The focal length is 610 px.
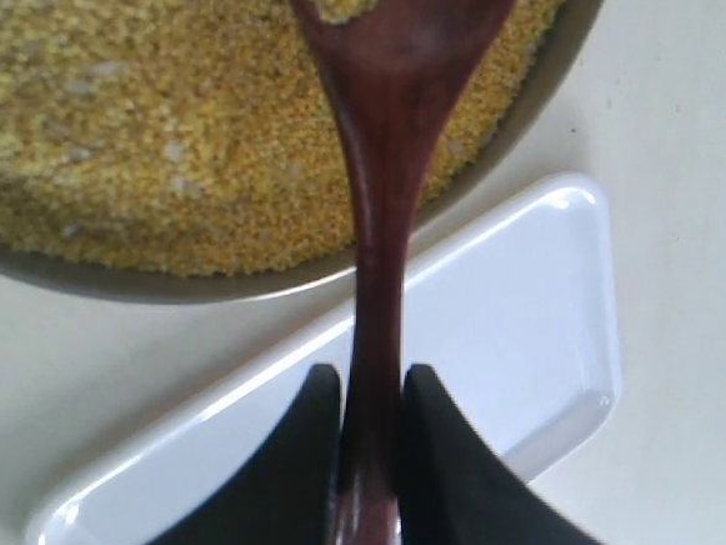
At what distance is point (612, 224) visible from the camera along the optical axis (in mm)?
288

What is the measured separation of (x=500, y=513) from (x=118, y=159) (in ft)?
0.278

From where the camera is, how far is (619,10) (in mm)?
225

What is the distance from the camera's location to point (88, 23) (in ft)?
0.327

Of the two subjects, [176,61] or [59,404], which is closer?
[176,61]

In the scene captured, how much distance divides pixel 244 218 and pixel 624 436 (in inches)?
14.23

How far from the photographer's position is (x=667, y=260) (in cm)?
32.6

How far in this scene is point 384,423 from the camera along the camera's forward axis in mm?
103

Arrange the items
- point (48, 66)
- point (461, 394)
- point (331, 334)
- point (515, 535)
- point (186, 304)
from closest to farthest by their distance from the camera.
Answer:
point (515, 535), point (48, 66), point (186, 304), point (331, 334), point (461, 394)

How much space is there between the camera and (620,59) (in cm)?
23.8

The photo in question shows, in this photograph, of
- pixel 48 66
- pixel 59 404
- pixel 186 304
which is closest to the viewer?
pixel 48 66

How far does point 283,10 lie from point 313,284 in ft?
0.181

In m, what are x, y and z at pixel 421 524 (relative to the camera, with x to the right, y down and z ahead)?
(0.008, 0.036, 0.090)

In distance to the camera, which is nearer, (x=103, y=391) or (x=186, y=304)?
(x=186, y=304)

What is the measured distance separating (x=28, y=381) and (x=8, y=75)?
12.5 centimetres

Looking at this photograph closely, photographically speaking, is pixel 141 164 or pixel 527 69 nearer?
pixel 141 164

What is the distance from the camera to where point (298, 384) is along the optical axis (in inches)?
9.66

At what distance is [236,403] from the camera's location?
235mm

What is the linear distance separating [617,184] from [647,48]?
0.196 ft

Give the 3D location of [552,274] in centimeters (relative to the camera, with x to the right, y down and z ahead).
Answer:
(8.8, 0.1, 28.4)

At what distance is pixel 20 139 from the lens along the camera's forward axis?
10.1cm

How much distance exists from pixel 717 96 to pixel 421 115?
0.788 feet

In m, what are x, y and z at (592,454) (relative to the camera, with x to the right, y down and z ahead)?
(0.147, 0.116, 0.399)
